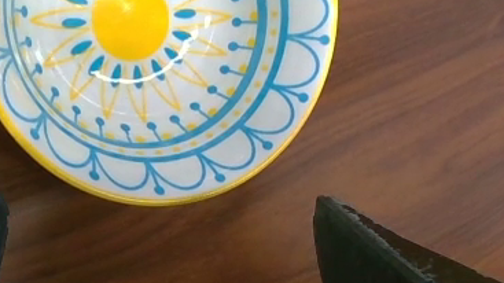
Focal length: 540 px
Is 20 cm more than the distance from the fingertips to the small bowl at pixel <150, 3>? Write 1 for yes and 0 for no. -> 1
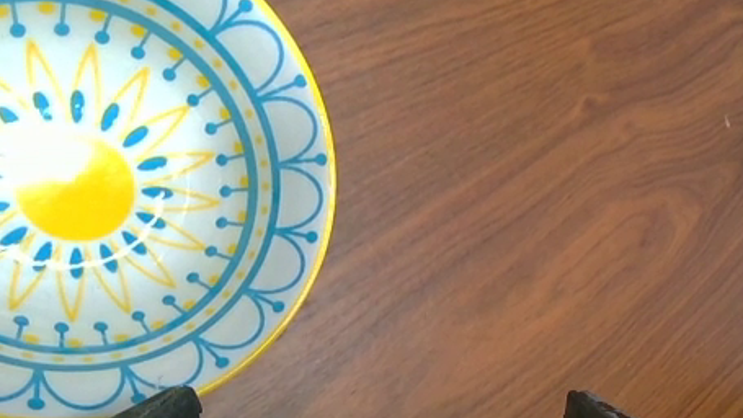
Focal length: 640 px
Is 20 cm more than the distance from the fingertips to the plate at pixel <108, 178>? Write 1 for yes and 0 for no. -> 1
